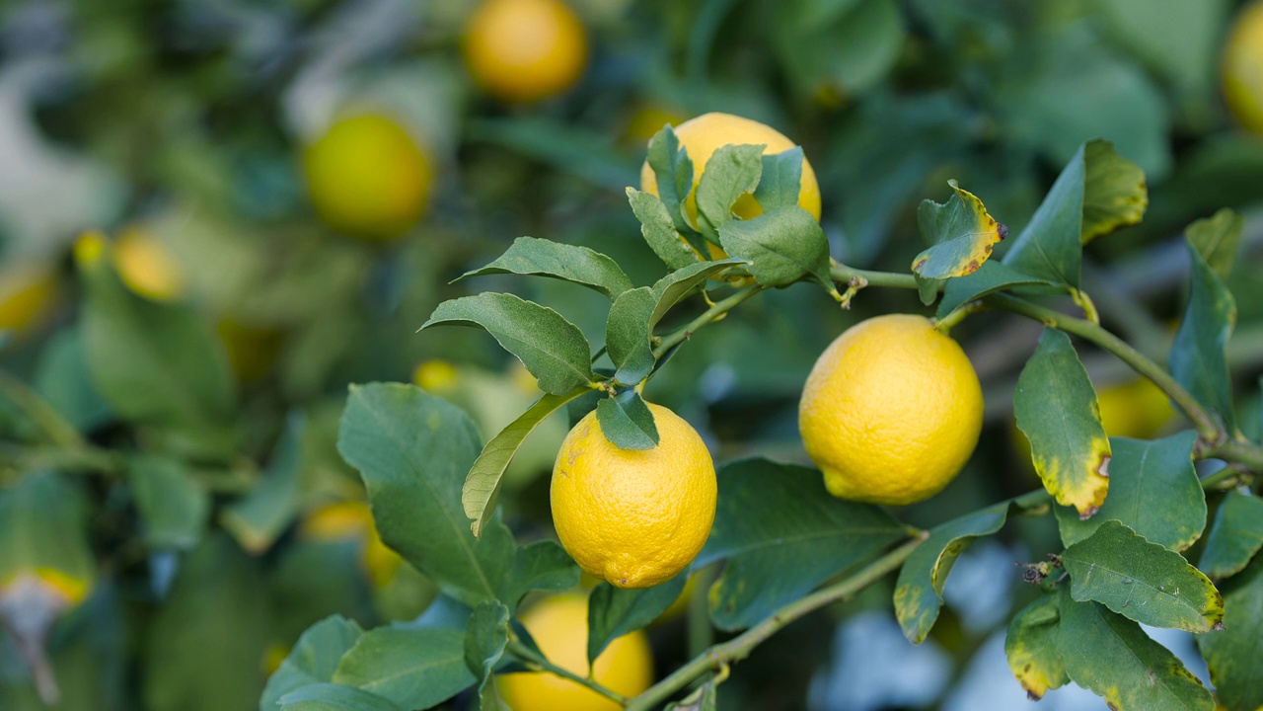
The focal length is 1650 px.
the green leaf at pixel (423, 487) end-to-end length: 9.3 centimeters.
depth reading for the green leaf at pixel (423, 487): 62.7 centimeters.
the ripe yellow lemon at pixel (892, 410) depth estimate: 57.6 centimeters.
width (the ripe yellow lemon at pixel (892, 410)): 6.3 centimeters.
the green leaf at pixel (423, 487) measured width: 4.6 centimeters.
